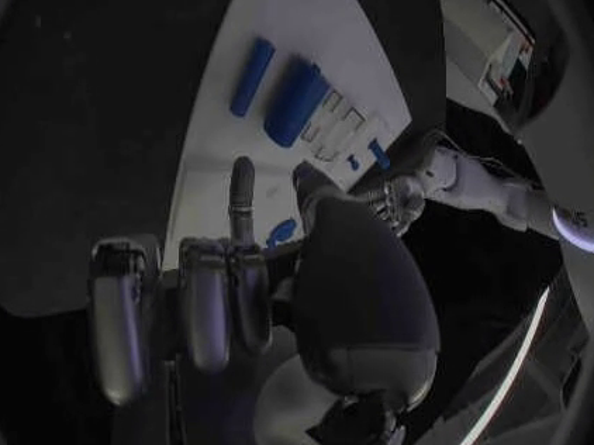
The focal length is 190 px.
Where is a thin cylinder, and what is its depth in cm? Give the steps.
Location: (249, 76)
Edge pixels: (234, 113), (267, 41)
Size in pixels = sqrt((267 - 234)^2 + (113 - 41)^2) = 79 px
Real size ≈ 5.0 cm
Depth = focal length * real size / size in pixels = 190 * 5.0 / 79 = 12.0 cm
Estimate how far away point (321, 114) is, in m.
0.18
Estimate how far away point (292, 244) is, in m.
0.54
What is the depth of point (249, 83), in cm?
12.5
